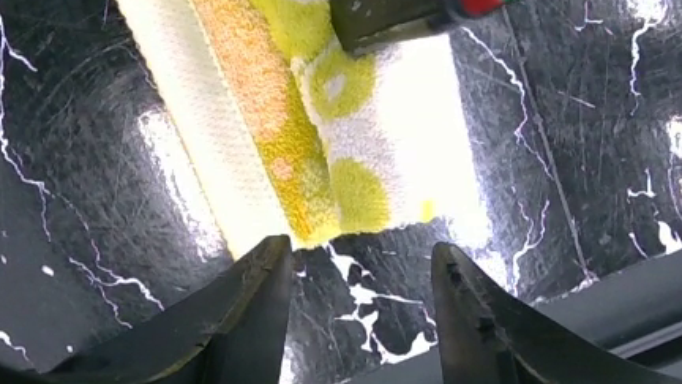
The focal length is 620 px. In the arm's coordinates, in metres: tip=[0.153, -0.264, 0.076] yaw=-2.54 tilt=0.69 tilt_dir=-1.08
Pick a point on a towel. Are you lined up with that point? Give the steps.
Towel: at (248, 92)
Where the gripper would land if lowered straight down: (353, 231)
Error right in the picture ≈ -0.031 m
Error up in the picture ≈ 0.038 m
Picture right, in the arm's axes = (cos(yaw), sin(yaw)) = (cos(-2.54), sin(-2.54)) = (-0.824, -0.566)
Picture up, in the arm's axes = (-sin(yaw), cos(yaw)) = (0.566, -0.824)
Move = error right * picture right + error up * picture up = -0.031 * (-0.824, -0.566) + 0.038 * (0.566, -0.824) = (0.047, -0.014) m
Target = tip + move = (0.153, -0.264) + (0.047, -0.014) = (0.200, -0.278) m
Distance to move = sqrt(0.047^2 + (-0.014)^2) = 0.049 m
Lined up (within 0.02 m)? 0.049 >= 0.02, so no
